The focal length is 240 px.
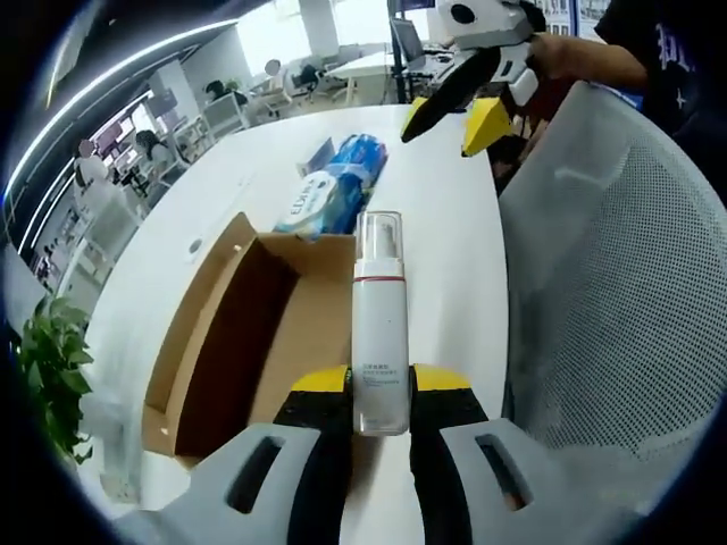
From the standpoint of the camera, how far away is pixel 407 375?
10.5 centimetres

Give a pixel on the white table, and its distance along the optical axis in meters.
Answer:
[454, 283], 0.294 meters

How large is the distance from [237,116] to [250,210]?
2.606 metres

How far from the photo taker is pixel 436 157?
471 mm

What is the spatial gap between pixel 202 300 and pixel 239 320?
5.70 inches

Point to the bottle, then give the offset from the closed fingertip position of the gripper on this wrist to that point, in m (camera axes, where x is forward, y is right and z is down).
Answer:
(379, 318), offset (-0.009, 0.005, -0.023)

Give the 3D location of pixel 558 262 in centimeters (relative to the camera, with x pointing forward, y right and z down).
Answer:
(21.5, 20.9, 0.0)

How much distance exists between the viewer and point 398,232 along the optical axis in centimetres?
14.0

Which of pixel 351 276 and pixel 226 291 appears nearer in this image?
pixel 226 291

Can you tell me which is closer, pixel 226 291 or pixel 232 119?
pixel 226 291

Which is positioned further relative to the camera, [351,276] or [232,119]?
[232,119]

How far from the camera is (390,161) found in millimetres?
482

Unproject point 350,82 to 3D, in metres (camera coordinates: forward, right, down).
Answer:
(1.819, -0.229, -1.724)

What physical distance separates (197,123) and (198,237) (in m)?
3.579

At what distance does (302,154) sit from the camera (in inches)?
22.58

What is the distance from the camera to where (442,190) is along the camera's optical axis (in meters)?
0.402

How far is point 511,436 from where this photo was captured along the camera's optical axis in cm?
4.7

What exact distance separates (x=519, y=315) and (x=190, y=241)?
0.661 metres

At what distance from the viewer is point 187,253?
1.387 ft
